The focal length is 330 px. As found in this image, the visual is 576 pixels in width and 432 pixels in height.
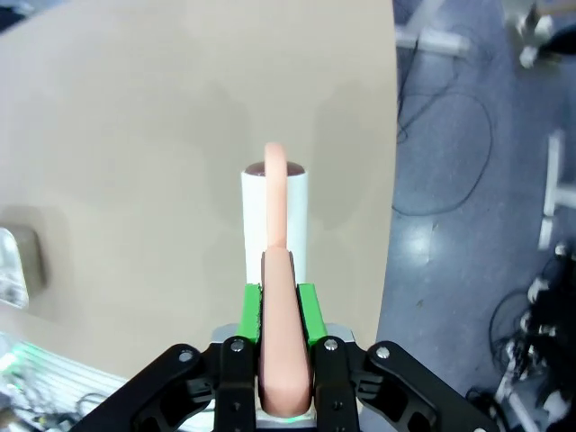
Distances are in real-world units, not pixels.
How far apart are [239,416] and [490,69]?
51.10 inches

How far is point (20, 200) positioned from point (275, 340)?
52.7 centimetres

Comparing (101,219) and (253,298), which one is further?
(101,219)

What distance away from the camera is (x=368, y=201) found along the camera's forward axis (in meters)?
0.348

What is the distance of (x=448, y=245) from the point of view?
1081mm

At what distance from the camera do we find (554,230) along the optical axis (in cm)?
101.5

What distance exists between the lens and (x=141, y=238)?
387 mm

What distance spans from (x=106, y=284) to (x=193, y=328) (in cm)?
14.2

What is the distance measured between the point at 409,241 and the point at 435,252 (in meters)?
0.111

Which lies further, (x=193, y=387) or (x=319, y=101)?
(x=319, y=101)

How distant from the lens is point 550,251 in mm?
1031

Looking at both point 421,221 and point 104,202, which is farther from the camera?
point 421,221

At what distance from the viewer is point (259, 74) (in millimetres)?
336

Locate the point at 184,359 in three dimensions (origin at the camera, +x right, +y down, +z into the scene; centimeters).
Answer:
(-3.6, 4.8, 10.3)

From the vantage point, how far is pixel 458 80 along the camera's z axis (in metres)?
0.969

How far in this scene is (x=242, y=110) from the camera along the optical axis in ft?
1.133

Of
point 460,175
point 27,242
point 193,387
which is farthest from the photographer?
point 460,175

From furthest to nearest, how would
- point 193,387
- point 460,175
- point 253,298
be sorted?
point 460,175 > point 253,298 > point 193,387

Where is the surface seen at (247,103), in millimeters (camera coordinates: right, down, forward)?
(-46, -130, 343)

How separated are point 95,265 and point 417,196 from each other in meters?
0.983

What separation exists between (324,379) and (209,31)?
1.234 feet

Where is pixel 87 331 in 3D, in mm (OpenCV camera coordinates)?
(-318, 174, 428)

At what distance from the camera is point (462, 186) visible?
103.8 centimetres
